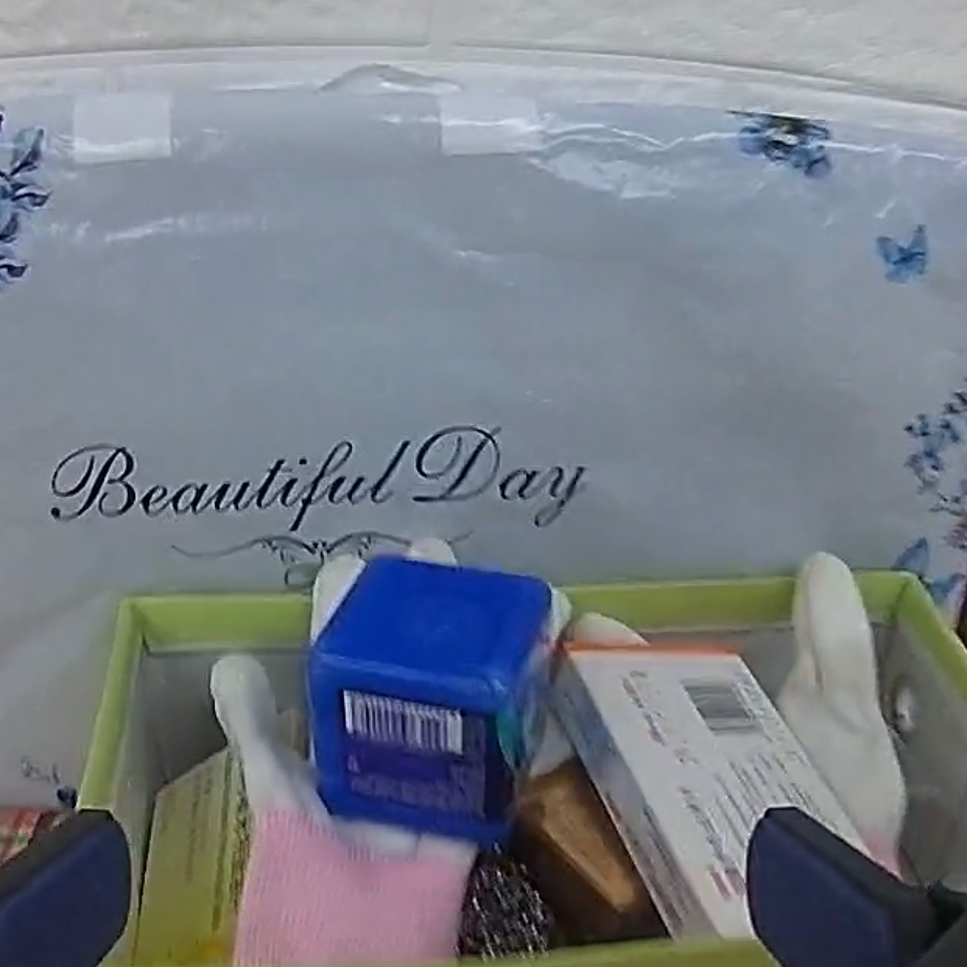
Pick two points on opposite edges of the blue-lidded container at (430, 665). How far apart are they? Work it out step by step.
True size ~ 7.1 cm
Edge pixels: (399, 822), (446, 565)
Size in the image = sqrt((446 - 399)**2 + (822 - 565)**2) = 261 px
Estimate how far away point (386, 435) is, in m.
0.363
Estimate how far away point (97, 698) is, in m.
0.403
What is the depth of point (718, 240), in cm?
34.2
